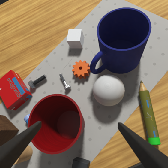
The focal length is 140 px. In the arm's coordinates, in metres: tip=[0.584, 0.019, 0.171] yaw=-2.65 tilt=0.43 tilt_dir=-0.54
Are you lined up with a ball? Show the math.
Ball: at (108, 90)
Where the gripper would land: (94, 127)
Gap right in the image ≈ 0.032 m
Gap up in the image ≈ 0.055 m
Image right, in the arm's axes = (cos(yaw), sin(yaw)) = (cos(-2.65), sin(-2.65)) = (-0.882, -0.472)
Image up, in the arm's axes = (-sin(yaw), cos(yaw)) = (0.472, -0.882)
Move = gap right · image right + gap up · image up = 0.032 · (-0.882, -0.472) + 0.055 · (0.472, -0.882) = (-0.002, -0.064) m
Goal = tip + move = (0.584, 0.019) + (-0.002, -0.064) = (0.582, -0.045) m
Length of the move = √((-0.002)² + (-0.064)²) = 0.064 m
Lined up (within 0.02 m)? 0.064 ≥ 0.02, so no
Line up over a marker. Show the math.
Marker: at (148, 115)
Where the gripper would land: (94, 127)
Gap right in the image ≈ 0.096 m
Gap up in the image ≈ 0.019 m
Image right, in the arm's axes = (cos(yaw), sin(yaw)) = (cos(-2.65), sin(-2.65)) = (-0.882, -0.472)
Image up, in the arm's axes = (-sin(yaw), cos(yaw)) = (0.472, -0.882)
Move = gap right · image right + gap up · image up = 0.096 · (-0.882, -0.472) + 0.019 · (0.472, -0.882) = (-0.076, -0.062) m
Goal = tip + move = (0.584, 0.019) + (-0.076, -0.062) = (0.508, -0.043) m
Length of the move = √((-0.076)² + (-0.062)²) = 0.098 m
Lined up before the move (within 0.02 m)? 0.098 ≥ 0.02, so no
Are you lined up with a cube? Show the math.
Cube: at (75, 38)
Where the gripper would land: (94, 127)
Gap right in the image ≈ -0.035 m
Gap up in the image ≈ 0.183 m
Image right, in the arm's axes = (cos(yaw), sin(yaw)) = (cos(-2.65), sin(-2.65)) = (-0.882, -0.472)
Image up, in the arm's axes = (-sin(yaw), cos(yaw)) = (0.472, -0.882)
Move = gap right · image right + gap up · image up = -0.035 · (-0.882, -0.472) + 0.183 · (0.472, -0.882) = (0.117, -0.145) m
Goal = tip + move = (0.584, 0.019) + (0.117, -0.145) = (0.701, -0.126) m
Length of the move = √(0.117² + (-0.145)²) = 0.186 m
Lined up (within 0.02 m)? 0.186 ≥ 0.02, so no
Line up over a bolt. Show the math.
Bolt: at (65, 83)
Where the gripper would land: (94, 127)
Gap right in the image ≈ -0.060 m
Gap up in the image ≈ 0.088 m
Image right, in the arm's axes = (cos(yaw), sin(yaw)) = (cos(-2.65), sin(-2.65)) = (-0.882, -0.472)
Image up, in the arm's axes = (-sin(yaw), cos(yaw)) = (0.472, -0.882)
Move = gap right · image right + gap up · image up = -0.060 · (-0.882, -0.472) + 0.088 · (0.472, -0.882) = (0.094, -0.049) m
Goal = tip + move = (0.584, 0.019) + (0.094, -0.049) = (0.678, -0.030) m
Length of the move = √(0.094² + (-0.049)²) = 0.106 m
Lined up before the move (within 0.02 m)? 0.106 ≥ 0.02, so no
